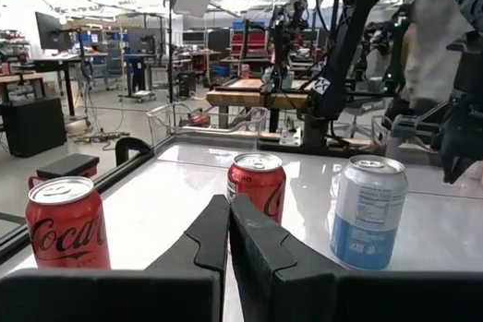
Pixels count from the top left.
Operator: Should someone behind the camera, looking the same way, grab the red can at (65,216) with their right or left hand to avoid reaching across their body?
Robot: left
Operator: Pushed sideways the long way to the frame's border, which border does the red can at (65,216) hit, left or right?
Robot: right
